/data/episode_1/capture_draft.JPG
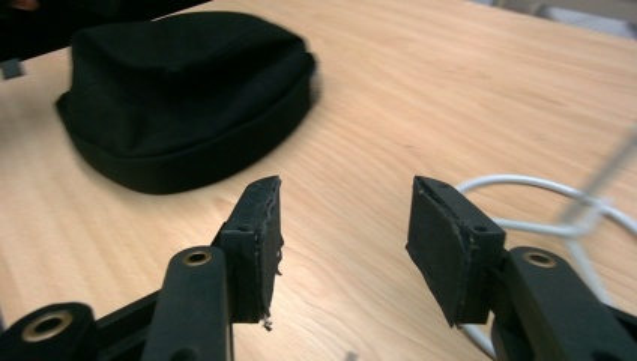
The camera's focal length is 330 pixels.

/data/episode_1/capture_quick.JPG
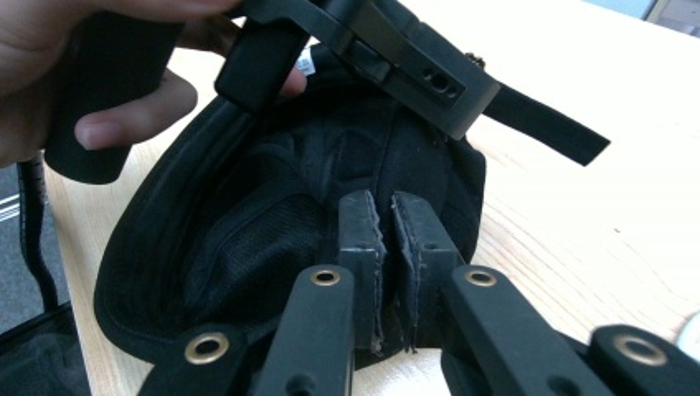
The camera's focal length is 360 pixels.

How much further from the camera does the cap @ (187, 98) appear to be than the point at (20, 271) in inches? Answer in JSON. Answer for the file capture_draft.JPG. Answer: {"estimate_in": 2.2}
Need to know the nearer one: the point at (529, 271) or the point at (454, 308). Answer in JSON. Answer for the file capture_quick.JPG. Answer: {"estimate": "point at (454, 308)"}
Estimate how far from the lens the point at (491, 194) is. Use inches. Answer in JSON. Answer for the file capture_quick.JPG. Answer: {"estimate_in": 9.0}
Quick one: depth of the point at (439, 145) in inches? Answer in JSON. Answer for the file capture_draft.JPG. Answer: {"estimate_in": 10.2}
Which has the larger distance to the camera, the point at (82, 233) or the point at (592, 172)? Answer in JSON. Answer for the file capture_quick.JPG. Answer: {"estimate": "point at (592, 172)"}
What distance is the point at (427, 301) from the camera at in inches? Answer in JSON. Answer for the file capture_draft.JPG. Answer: {"estimate_in": 6.9}
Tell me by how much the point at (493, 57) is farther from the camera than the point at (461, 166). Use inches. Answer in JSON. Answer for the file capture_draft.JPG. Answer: {"estimate_in": 4.4}
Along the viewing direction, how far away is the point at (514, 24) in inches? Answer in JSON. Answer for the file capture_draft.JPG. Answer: {"estimate_in": 16.3}
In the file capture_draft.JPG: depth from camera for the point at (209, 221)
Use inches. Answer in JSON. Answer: {"estimate_in": 8.5}
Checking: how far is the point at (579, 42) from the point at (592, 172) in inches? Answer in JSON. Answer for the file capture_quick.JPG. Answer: {"estimate_in": 8.6}
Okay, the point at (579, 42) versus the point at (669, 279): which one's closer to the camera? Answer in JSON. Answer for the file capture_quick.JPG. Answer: {"estimate": "point at (669, 279)"}
